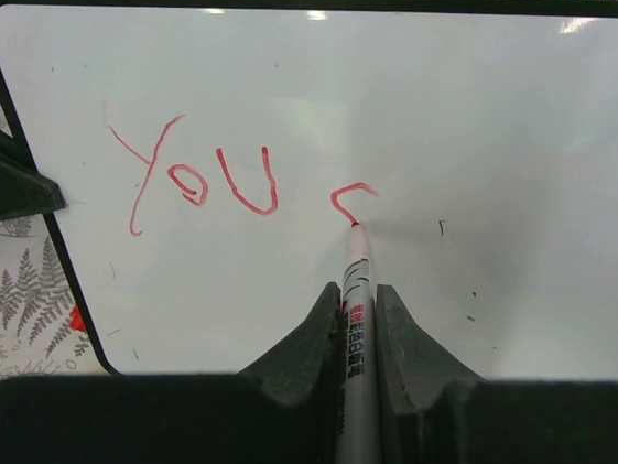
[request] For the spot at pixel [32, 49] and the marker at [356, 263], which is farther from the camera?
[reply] The spot at pixel [32, 49].
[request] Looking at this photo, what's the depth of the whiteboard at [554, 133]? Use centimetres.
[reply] ~16.0 cm.
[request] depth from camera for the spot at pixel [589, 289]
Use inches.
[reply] ~7.2 in.
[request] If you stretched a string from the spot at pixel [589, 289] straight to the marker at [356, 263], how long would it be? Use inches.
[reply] ~4.0 in.
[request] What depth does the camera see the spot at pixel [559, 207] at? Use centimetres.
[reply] ~17.2 cm.
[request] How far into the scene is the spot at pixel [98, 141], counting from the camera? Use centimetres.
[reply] ~21.6 cm.
